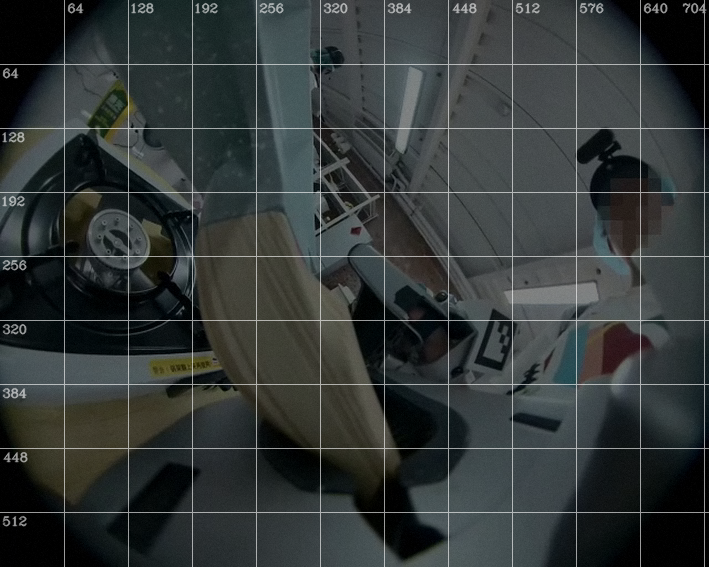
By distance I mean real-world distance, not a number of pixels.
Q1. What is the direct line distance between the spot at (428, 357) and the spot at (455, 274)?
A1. About 3.07 m.

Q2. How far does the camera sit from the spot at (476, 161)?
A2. About 1.46 m.

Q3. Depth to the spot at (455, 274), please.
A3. About 2.70 m.

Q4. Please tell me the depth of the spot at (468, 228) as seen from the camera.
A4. About 2.30 m.

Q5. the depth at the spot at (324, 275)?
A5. About 2.92 m.

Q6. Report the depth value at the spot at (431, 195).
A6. About 2.63 m.

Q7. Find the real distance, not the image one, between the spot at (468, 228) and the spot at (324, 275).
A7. About 2.53 m.

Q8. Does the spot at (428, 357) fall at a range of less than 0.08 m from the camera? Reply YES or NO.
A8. NO.

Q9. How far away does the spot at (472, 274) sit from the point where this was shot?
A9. About 2.75 m.

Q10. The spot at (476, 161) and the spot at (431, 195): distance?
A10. About 1.18 m.

